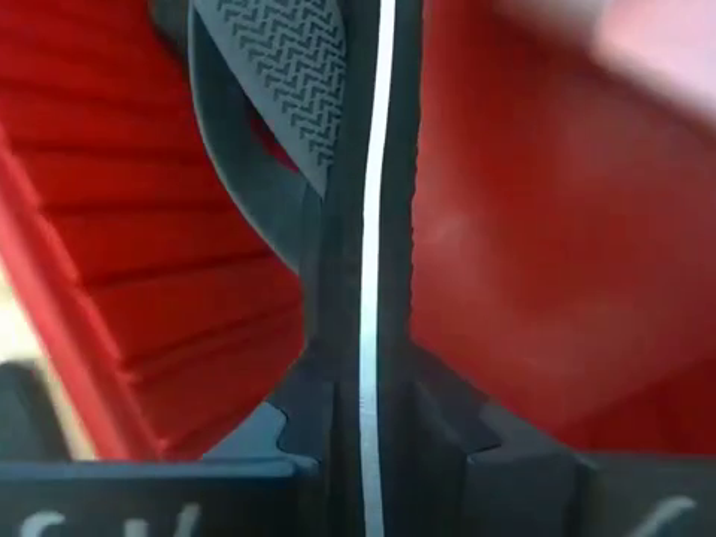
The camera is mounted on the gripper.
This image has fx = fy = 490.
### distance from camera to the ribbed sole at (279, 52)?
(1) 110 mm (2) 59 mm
1

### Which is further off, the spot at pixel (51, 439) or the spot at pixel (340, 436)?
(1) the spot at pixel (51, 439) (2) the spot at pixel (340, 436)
1

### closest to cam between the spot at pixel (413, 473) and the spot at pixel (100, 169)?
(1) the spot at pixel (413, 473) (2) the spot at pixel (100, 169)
1

